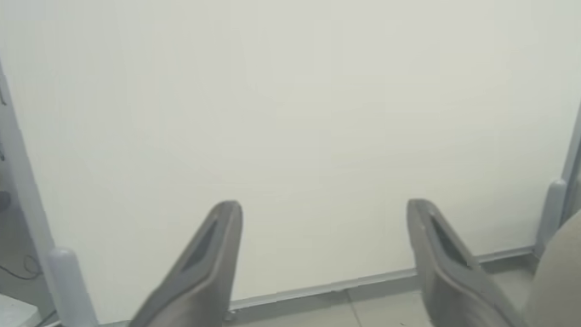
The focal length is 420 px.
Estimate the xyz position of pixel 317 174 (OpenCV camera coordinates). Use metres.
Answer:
(0.046, 0.020, 0.702)

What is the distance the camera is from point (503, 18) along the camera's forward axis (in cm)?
65.1

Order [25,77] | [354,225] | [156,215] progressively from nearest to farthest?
[25,77] → [156,215] → [354,225]

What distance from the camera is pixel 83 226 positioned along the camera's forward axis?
0.652 m

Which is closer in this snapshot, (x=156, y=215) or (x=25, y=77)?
(x=25, y=77)

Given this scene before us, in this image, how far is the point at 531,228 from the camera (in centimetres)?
86.9

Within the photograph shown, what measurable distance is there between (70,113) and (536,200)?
2.827ft

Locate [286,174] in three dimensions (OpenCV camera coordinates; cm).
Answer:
(-0.7, 1.9, 68.9)

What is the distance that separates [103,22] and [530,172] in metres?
0.788

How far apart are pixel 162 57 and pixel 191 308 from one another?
543mm

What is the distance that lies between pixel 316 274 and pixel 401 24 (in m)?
0.468

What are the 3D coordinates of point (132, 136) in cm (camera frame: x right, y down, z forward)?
(-22.2, -3.8, 61.0)

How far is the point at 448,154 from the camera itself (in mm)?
742

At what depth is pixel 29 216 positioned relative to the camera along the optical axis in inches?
24.53

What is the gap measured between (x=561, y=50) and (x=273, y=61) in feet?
1.715

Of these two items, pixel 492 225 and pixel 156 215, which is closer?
pixel 156 215

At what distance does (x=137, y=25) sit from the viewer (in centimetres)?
55.1

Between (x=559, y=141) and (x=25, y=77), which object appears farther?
(x=559, y=141)

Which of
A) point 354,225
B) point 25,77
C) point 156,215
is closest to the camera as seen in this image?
point 25,77

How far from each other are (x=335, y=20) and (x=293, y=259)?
16.51 inches

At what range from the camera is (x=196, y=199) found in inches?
26.44

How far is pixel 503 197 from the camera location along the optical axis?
0.813 metres

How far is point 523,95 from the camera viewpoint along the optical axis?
72.4cm
